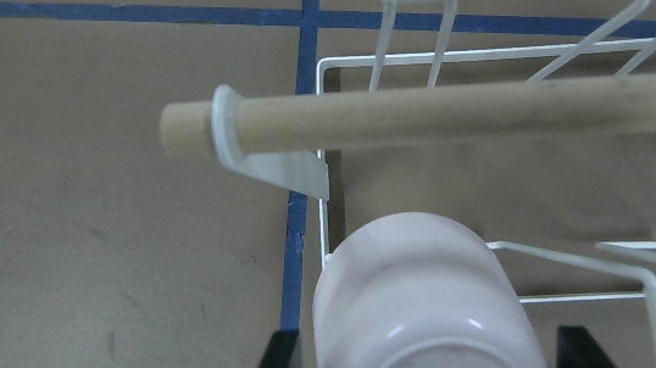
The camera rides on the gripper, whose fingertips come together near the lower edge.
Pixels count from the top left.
In the gripper's own frame, the wooden-tipped rod's up/down displacement from the approach line is 6.9 cm up.
The separation between the fingertips and the small pale pink plastic tumbler measures 2.7 cm.
The left/right displacement of the wooden-tipped rod relative to the tool tip is 1.0 cm right.
